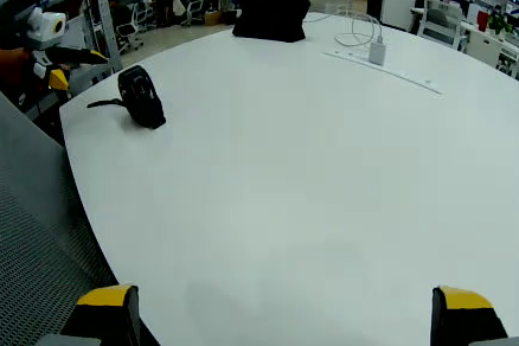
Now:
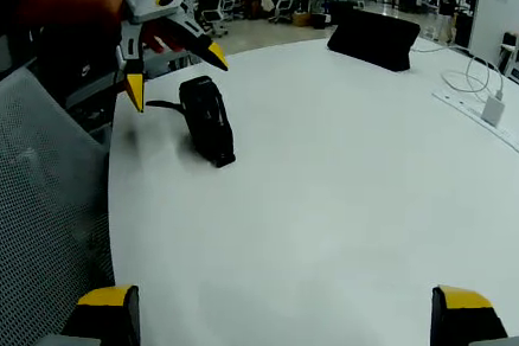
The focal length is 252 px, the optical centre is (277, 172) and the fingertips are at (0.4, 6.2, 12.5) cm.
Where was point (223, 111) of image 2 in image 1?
[152, 88]
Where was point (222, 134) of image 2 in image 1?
[153, 105]
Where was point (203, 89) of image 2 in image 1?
[136, 73]
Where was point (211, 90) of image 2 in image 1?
[142, 73]
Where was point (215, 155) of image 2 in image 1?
[151, 121]
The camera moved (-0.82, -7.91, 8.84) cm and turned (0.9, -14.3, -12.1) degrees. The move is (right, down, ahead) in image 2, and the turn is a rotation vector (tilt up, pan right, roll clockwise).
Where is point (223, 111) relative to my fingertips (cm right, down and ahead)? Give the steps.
Same point in image 1: (152, 88)
Lens distortion: too large to triangulate
Estimated depth ~ 28.1 cm
Right of the camera ~ -6.3 cm
Down from the camera ~ -7.0 cm
From the fingertips = (right, down, depth) - fingertips = (-6.3, -7.0, 28.1) - (0.4, 6.2, 12.5) = (-6.7, -13.2, 15.6) cm
Between the fingers? no
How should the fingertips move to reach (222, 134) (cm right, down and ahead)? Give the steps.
Same point in image 1: (153, 105)
Lens distortion: too large to triangulate
Estimated depth ~ 27.9 cm
Right of the camera ~ -6.3 cm
Down from the camera ~ -4.3 cm
From the fingertips = (right, down, depth) - fingertips = (-6.3, -4.3, 27.9) - (0.4, 6.2, 12.5) = (-6.7, -10.5, 15.4) cm
Between the fingers? no
